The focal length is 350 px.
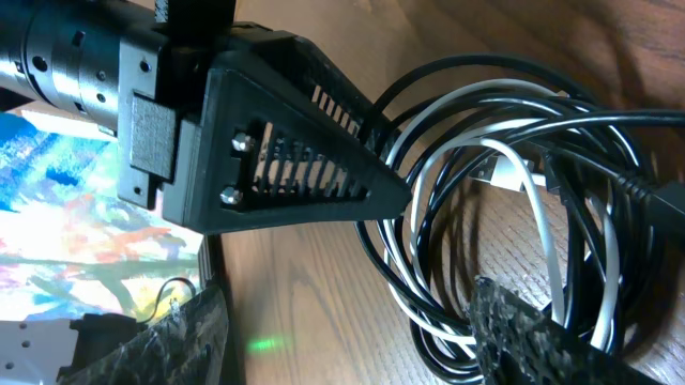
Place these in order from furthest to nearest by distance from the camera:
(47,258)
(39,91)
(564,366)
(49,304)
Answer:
(49,304) → (47,258) → (39,91) → (564,366)

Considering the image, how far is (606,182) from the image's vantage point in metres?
0.114

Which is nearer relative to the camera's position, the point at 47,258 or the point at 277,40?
the point at 277,40

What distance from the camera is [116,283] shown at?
1.049 meters

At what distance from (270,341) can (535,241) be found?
275 mm

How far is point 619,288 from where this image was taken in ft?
0.343

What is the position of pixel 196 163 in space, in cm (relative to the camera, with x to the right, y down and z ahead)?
(-4.5, -0.9, 11.0)

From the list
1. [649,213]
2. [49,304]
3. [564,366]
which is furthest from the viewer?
[49,304]

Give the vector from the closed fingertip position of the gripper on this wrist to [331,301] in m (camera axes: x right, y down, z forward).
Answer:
(-0.006, 0.046, 0.160)

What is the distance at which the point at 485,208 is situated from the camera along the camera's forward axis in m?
0.158

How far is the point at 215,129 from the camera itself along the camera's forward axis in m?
0.106

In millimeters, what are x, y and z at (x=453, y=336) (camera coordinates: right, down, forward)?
(48, 61, 145)

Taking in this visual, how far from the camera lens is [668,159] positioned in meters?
0.107

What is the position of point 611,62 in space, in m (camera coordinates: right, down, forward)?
(0.098, -0.046, 0.123)

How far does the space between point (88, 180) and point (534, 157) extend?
0.957 m

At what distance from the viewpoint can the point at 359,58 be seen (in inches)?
10.73

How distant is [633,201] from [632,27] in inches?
2.53

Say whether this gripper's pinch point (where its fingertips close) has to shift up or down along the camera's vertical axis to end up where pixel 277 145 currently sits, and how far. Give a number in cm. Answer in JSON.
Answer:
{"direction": "up", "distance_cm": 5.0}

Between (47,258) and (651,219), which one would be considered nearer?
(651,219)

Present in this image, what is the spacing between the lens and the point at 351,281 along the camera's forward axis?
237mm

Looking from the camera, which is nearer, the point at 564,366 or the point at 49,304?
the point at 564,366

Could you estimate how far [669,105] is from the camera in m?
0.108

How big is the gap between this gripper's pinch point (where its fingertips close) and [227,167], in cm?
5.9

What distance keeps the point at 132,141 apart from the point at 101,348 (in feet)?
1.159

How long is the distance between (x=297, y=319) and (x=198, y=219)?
0.668ft

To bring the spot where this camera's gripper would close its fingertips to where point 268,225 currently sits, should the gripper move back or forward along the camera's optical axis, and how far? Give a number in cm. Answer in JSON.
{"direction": "forward", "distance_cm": 3.5}
